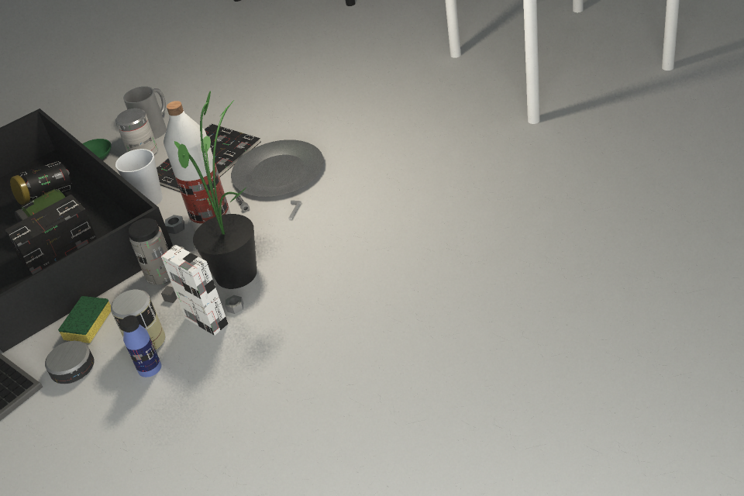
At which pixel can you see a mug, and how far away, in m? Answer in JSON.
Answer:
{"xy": [149, 107], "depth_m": 2.290}

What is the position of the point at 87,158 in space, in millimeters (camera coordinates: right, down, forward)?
(-655, -206, 2140)

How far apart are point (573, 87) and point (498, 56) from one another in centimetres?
24.9

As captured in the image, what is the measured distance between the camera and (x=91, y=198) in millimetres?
2182

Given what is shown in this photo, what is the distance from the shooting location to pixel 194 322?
5.929 ft

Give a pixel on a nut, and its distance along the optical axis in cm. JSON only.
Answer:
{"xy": [174, 224], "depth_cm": 203.1}

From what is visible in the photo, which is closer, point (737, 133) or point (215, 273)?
point (215, 273)

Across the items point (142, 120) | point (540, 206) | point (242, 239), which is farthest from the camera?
point (142, 120)

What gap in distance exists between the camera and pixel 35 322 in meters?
1.847

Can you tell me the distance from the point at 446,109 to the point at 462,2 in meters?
0.550

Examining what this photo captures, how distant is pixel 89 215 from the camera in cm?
213.2

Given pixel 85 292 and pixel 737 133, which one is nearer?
pixel 85 292

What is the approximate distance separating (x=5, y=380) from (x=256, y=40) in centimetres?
129.4

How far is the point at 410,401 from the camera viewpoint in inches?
62.83

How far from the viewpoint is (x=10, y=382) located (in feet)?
5.713

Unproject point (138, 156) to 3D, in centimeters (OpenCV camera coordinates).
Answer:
(-53.2, -20.9, 211.4)

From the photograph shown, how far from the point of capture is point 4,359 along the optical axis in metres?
1.794

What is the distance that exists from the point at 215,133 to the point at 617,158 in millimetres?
969

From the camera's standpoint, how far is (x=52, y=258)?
2009 mm
